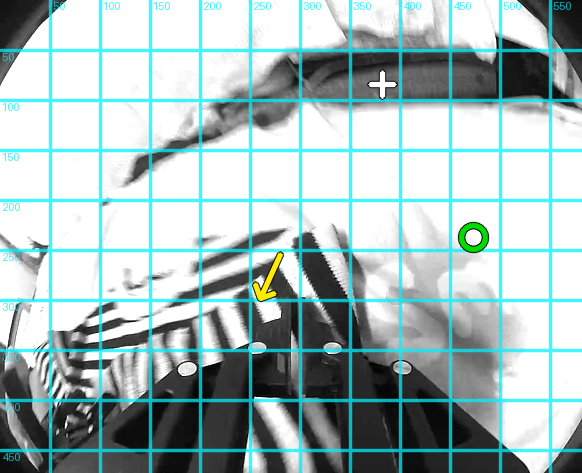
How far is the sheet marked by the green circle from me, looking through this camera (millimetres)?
126 mm.
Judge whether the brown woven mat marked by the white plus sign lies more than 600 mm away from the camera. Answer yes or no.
No.
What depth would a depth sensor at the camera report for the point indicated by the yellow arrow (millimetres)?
152 mm.
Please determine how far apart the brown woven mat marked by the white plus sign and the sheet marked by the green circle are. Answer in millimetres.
398 mm.
